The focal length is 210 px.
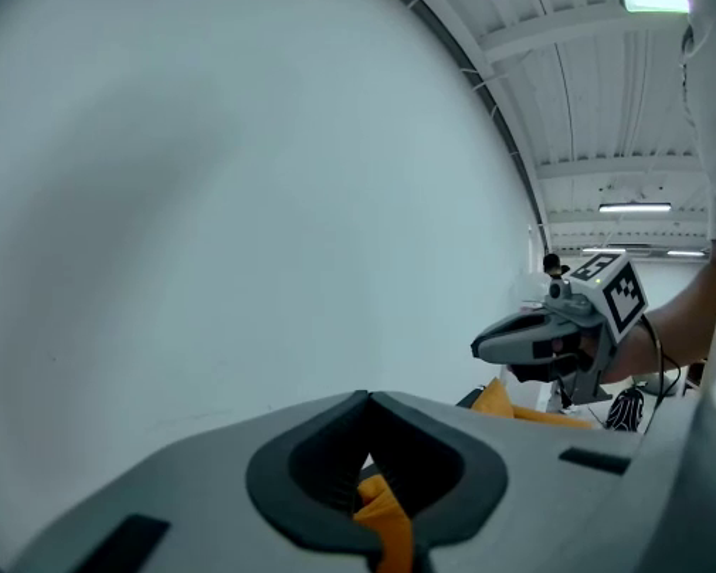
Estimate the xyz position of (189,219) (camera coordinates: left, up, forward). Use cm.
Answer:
(27.1, 10.8, 28.5)

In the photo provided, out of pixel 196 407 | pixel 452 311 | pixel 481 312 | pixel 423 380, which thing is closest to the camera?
pixel 196 407

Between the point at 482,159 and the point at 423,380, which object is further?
the point at 482,159

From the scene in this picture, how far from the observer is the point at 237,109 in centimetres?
31.1

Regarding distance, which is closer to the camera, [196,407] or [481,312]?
[196,407]

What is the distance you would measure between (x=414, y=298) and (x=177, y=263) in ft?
1.958

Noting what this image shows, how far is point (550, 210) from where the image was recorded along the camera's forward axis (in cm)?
338.9

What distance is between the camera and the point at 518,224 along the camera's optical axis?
192.4 centimetres

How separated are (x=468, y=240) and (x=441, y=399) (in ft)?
2.434

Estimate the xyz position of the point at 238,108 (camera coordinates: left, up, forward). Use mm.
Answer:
(233, 345, 312)

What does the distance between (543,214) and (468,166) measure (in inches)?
153.37

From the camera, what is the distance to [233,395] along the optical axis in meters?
0.327

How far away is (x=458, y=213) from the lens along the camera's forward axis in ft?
2.856

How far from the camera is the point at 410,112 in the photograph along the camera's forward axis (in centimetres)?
64.9

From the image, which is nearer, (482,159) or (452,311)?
(452,311)

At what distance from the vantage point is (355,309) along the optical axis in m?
0.502

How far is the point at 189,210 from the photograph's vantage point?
0.931 feet

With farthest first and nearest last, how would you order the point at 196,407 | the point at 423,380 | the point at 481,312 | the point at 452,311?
the point at 481,312, the point at 452,311, the point at 423,380, the point at 196,407

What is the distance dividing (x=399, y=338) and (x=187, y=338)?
51.2 centimetres

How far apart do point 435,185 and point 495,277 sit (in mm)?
883

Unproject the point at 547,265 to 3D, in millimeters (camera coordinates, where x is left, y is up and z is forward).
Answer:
(-2138, 239, 1907)

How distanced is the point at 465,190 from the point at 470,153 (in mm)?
311

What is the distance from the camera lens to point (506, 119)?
4.639ft
